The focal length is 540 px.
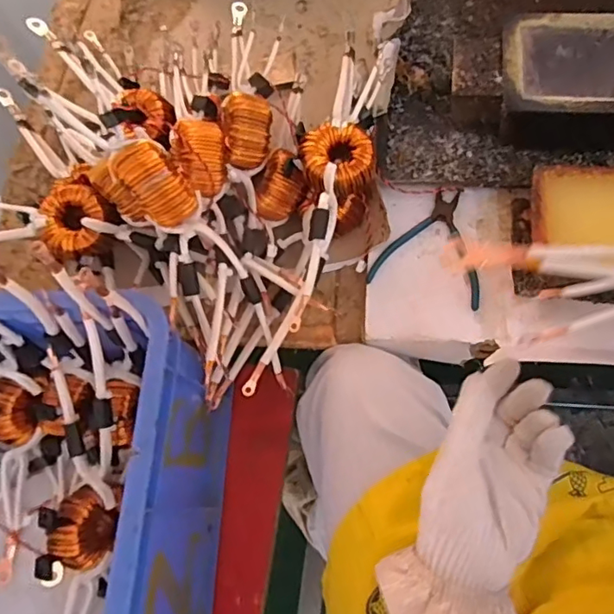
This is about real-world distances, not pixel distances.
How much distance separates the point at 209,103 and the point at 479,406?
0.45 metres

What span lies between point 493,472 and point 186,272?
0.35m

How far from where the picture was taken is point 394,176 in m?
0.64

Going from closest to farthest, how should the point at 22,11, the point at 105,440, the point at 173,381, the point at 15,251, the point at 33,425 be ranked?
1. the point at 173,381
2. the point at 105,440
3. the point at 33,425
4. the point at 15,251
5. the point at 22,11

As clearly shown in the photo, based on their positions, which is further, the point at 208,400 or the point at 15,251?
the point at 15,251

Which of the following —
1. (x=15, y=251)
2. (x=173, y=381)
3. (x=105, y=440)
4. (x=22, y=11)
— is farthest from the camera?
(x=22, y=11)

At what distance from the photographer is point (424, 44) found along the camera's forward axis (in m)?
0.69

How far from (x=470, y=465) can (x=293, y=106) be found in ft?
1.62

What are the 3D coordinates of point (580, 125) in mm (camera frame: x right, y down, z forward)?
(334, -221, 597)

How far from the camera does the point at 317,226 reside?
55.5cm

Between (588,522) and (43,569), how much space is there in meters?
0.51

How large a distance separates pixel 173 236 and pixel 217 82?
24.0 cm

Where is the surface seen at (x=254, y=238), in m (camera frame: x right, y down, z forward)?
(-0.050, -0.078, 0.624)

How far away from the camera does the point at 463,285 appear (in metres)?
0.58

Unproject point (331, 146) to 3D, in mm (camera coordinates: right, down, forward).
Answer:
(32, -175, 586)

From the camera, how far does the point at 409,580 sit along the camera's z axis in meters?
0.33

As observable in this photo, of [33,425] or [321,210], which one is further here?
[33,425]

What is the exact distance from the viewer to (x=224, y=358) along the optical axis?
1.940ft

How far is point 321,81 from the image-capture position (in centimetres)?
73.6

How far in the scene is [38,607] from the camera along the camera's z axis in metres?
0.64

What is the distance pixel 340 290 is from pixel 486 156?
0.24 meters

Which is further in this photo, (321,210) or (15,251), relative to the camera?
(15,251)

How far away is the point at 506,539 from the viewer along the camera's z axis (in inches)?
13.05
